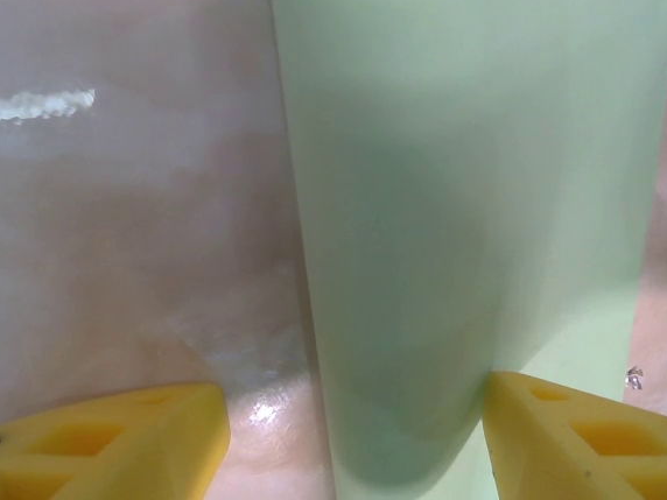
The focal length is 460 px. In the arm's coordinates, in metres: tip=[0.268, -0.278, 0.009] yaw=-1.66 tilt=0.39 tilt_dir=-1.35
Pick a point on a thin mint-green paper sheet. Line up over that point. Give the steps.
Thin mint-green paper sheet: pixel (476, 83)
Spot straight below the gripper: (349, 391)
Offset right in the picture ≈ 0.021 m
Offset up in the picture ≈ 0.060 m
Picture right, in the arm's axes = (cos(yaw), sin(yaw)) = (cos(-1.66), sin(-1.66)) = (-0.089, -0.996)
Picture up, in the arm's axes = (-sin(yaw), cos(yaw)) = (0.996, -0.089)
Move = offset right × picture right + offset up × picture up = 0.021 × (-0.089, -0.996) + 0.060 × (0.996, -0.089) = (0.058, -0.026) m
Goal = tip + move = (0.268, -0.278) + (0.058, -0.026) = (0.326, -0.304) m
Distance to move = √(0.058² + (-0.026)²) = 0.064 m
Already lined up (within 0.02 m)? 0.064 ≥ 0.02, so no
